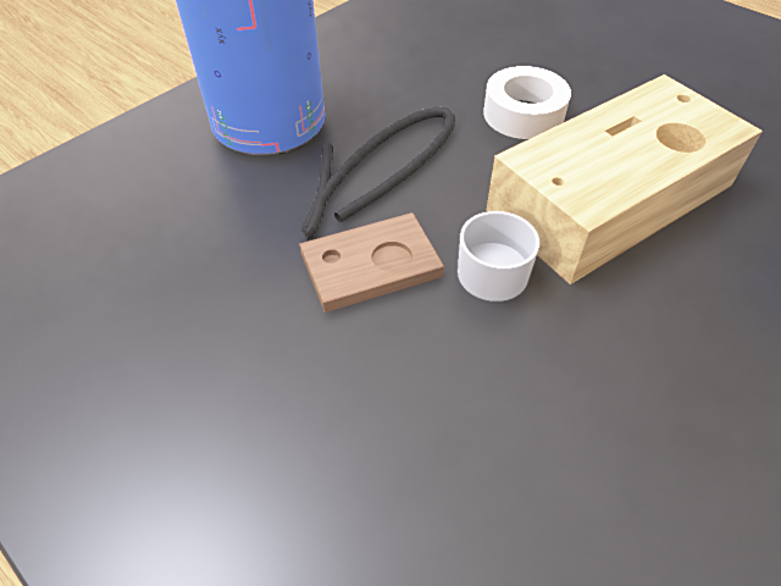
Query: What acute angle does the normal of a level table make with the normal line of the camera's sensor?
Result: 39 degrees
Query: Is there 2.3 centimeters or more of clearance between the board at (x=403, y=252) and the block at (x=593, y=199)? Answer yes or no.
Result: yes
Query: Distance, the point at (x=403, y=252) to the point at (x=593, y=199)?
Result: 9.9 centimeters
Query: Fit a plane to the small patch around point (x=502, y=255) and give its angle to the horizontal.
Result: 0 degrees
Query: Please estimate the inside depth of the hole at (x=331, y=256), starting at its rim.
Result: 0.4 centimeters
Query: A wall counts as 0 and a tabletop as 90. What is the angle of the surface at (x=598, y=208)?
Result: 90 degrees
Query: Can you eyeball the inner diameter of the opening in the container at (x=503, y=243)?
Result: 3.6 centimeters
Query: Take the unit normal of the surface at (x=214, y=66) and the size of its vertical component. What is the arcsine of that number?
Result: 0 degrees
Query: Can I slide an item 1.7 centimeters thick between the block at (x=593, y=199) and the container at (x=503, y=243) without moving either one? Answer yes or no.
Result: no
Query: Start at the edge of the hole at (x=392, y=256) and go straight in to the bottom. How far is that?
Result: 0.3 centimeters
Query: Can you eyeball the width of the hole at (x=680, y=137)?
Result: 2.6 centimeters
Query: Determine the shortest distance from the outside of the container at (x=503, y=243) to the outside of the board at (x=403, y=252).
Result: 0.7 centimeters
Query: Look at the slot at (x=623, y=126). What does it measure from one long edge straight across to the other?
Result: 0.6 centimeters
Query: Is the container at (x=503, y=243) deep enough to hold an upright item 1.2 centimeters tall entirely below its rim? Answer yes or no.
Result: yes
